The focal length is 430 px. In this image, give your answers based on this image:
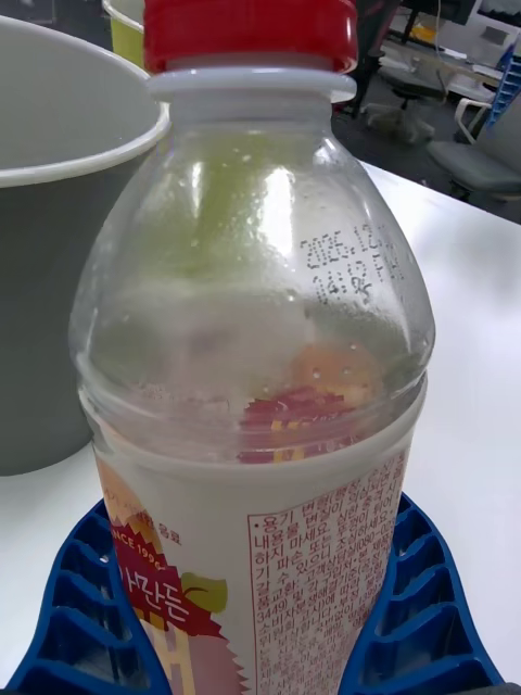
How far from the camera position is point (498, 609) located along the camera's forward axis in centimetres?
30.3

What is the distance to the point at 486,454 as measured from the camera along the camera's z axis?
0.404 m

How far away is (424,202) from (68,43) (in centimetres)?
69.9

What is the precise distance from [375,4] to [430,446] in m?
2.753

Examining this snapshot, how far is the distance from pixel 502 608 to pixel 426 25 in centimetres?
407.2

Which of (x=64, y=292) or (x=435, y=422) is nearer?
(x=64, y=292)

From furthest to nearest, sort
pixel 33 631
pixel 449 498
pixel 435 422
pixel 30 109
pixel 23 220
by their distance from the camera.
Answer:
pixel 435 422 → pixel 449 498 → pixel 30 109 → pixel 33 631 → pixel 23 220

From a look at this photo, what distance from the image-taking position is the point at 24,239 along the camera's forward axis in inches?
6.53

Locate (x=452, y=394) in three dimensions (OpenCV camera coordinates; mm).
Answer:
(205, 48, 451)

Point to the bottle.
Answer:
[262,357]

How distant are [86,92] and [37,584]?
0.306 m

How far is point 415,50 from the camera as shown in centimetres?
302.4

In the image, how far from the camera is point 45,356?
0.735ft

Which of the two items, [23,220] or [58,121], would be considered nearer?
[23,220]

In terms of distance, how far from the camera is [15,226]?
16.0 cm

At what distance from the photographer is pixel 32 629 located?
24.0cm

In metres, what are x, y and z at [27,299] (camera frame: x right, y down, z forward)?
(-0.103, -0.023, 0.190)

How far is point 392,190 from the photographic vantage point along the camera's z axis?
2.648 ft
